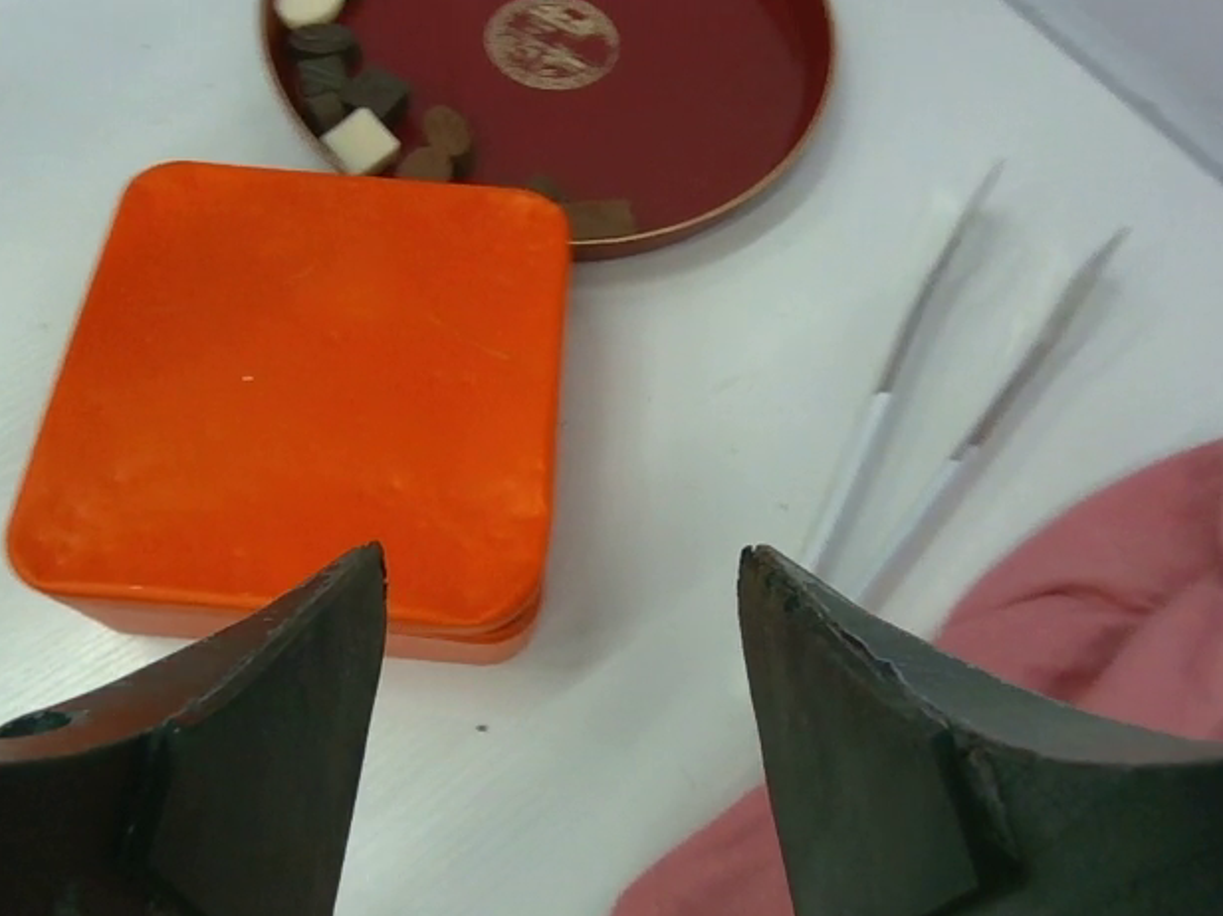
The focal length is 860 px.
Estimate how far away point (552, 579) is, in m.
0.360
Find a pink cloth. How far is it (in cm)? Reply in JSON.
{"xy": [1188, 609], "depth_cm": 29.8}
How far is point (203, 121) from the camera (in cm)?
43.3
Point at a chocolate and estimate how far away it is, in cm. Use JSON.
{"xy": [377, 94], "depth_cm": 42.1}
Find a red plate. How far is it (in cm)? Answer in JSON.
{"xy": [633, 90], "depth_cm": 45.6}
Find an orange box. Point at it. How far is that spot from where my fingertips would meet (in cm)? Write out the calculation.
Where the fingertips would meet: at (559, 561), depth ≈ 15.0 cm
Orange box: at (308, 401), depth ≈ 31.4 cm
Forward = object depth - fingertip depth = 31.4 - 15.0 = 16.4 cm
Right of the fingertips ≈ -9.4 cm
Down from the fingertips ≈ -4.0 cm
Total distance = √(forward² + right² + down²) = √(16.4² + (-9.4)² + (-4.0)²) = 19.3 cm
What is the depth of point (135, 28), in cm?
45.3
